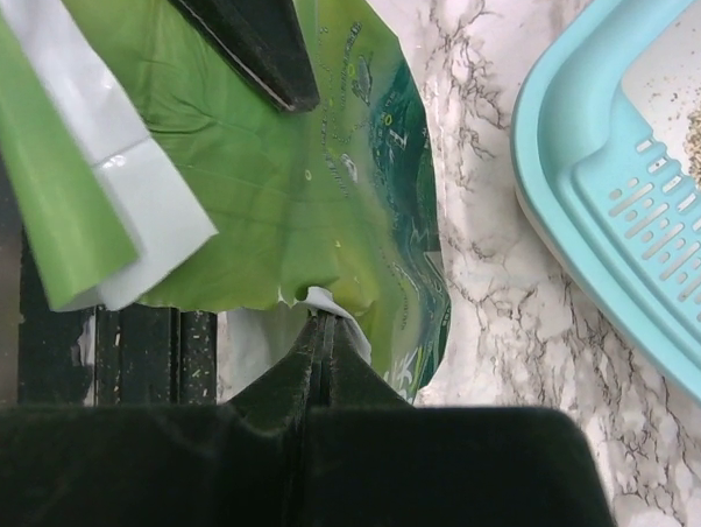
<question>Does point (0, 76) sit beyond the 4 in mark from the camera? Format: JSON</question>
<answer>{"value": false}</answer>
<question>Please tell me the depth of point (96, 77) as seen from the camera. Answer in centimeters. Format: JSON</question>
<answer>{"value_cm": 7}</answer>
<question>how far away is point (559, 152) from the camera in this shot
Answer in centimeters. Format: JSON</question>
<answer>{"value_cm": 25}</answer>
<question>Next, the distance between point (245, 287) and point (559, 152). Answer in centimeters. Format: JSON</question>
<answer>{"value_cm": 21}</answer>
